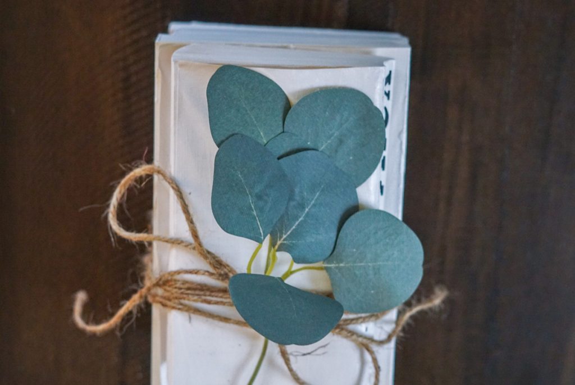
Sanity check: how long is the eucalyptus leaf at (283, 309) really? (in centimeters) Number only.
5.6
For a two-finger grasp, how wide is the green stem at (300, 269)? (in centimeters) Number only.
0.2
